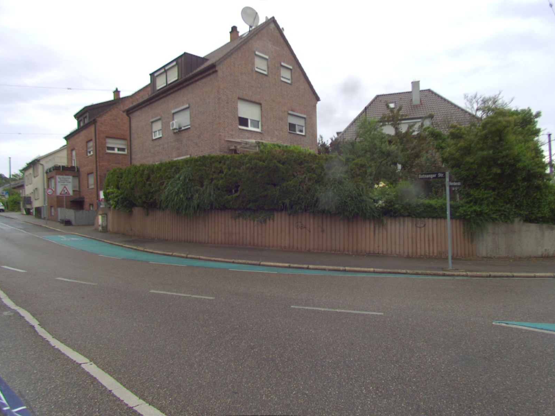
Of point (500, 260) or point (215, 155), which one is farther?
point (215, 155)

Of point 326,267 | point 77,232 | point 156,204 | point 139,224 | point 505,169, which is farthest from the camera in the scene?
point 77,232

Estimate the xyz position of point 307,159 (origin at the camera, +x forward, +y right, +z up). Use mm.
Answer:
(14255, 1240, 1931)

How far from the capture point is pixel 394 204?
14.2 metres

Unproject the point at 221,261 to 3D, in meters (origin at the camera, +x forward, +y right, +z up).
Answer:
(11.73, -1.91, -1.78)

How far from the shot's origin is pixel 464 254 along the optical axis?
578 inches

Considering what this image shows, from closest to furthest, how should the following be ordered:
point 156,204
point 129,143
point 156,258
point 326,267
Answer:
point 326,267
point 156,258
point 156,204
point 129,143

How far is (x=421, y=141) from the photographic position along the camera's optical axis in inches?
1084

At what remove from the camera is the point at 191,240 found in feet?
53.3

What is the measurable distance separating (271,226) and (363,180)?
4286 mm

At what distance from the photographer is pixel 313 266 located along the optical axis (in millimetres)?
10682

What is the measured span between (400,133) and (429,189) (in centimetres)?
448

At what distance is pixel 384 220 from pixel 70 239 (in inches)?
661

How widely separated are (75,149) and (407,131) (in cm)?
3032

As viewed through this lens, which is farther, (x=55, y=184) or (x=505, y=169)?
(x=55, y=184)

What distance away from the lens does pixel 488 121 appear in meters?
13.0

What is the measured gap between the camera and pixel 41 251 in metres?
14.0

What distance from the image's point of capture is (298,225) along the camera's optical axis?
578 inches

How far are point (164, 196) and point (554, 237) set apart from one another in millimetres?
17869

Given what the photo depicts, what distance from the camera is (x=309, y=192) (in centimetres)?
1469

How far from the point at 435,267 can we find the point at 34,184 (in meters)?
46.6

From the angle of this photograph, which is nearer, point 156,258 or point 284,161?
point 156,258

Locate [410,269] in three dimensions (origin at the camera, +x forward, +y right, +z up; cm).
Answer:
(1061, 400, -180)
